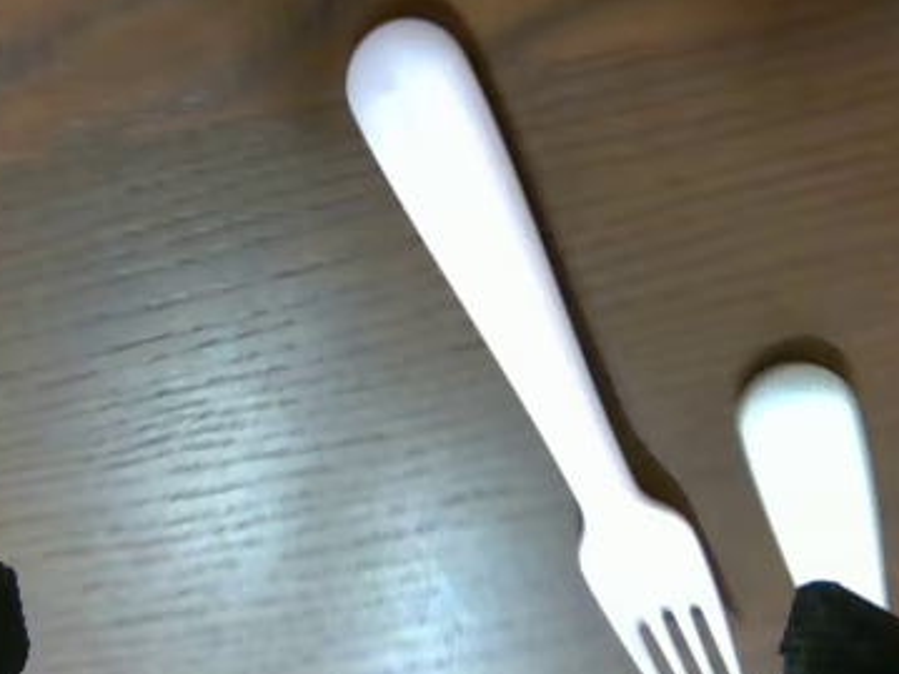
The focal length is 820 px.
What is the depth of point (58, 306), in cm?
16.8
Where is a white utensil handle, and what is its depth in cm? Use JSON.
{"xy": [416, 101], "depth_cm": 14.5}
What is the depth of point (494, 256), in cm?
15.6
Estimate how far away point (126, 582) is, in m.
0.194
